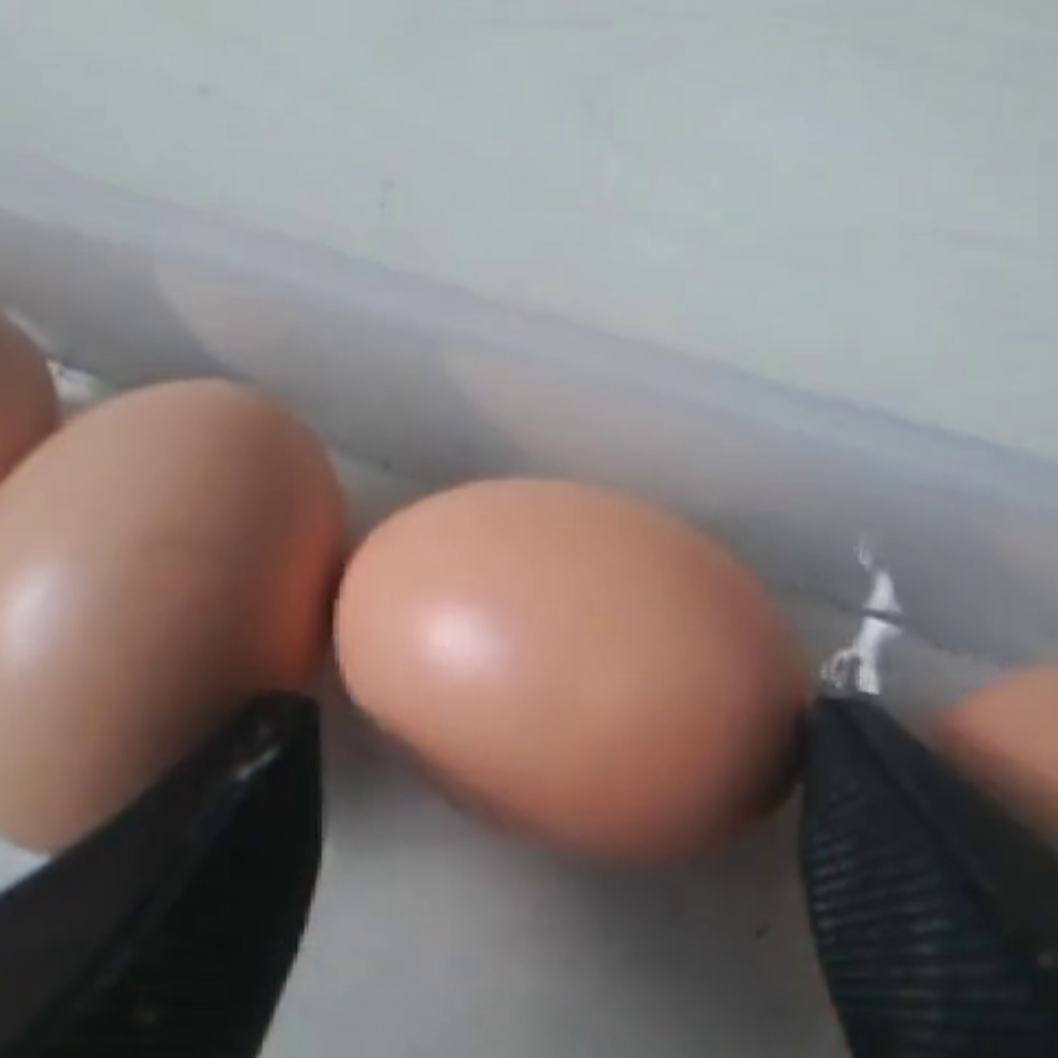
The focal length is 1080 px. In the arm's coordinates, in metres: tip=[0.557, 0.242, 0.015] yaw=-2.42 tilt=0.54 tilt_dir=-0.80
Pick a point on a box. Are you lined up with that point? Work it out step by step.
Box: at (459, 942)
Spot straight below the gripper: (571, 772)
Offset right in the picture ≈ -0.015 m
Offset up in the picture ≈ -0.025 m
Picture right, in the arm's axes = (cos(yaw), sin(yaw)) = (cos(-2.42), sin(-2.42)) = (-0.751, -0.661)
Picture up, in the arm's axes = (-sin(yaw), cos(yaw)) = (0.661, -0.751)
Move = offset right × picture right + offset up × picture up = -0.015 × (-0.751, -0.661) + (-0.025) × (0.661, -0.751) = (-0.005, 0.029) m
Target = tip + move = (0.557, 0.242) + (-0.005, 0.029) = (0.552, 0.271) m
Length of the move = √((-0.005)² + 0.029²) = 0.029 m
Lined up (within 0.02 m)? 0.029 ≥ 0.02, so no
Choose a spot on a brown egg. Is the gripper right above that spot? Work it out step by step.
Brown egg: at (146, 578)
Spot straight below the gripper: (571, 772)
Offset right in the picture ≈ -0.047 m
Offset up in the picture ≈ 0.021 m
Picture right, in the arm's axes = (cos(yaw), sin(yaw)) = (cos(-2.42), sin(-2.42)) = (-0.751, -0.661)
Picture up, in the arm's axes = (-sin(yaw), cos(yaw)) = (0.661, -0.751)
Move = offset right × picture right + offset up × picture up = -0.047 × (-0.751, -0.661) + 0.021 × (0.661, -0.751) = (0.049, 0.015) m
Target = tip + move = (0.557, 0.242) + (0.049, 0.015) = (0.606, 0.257) m
Length of the move = √(0.049² + 0.015²) = 0.051 m
Lined up (within 0.02 m)? 0.051 ≥ 0.02, so no
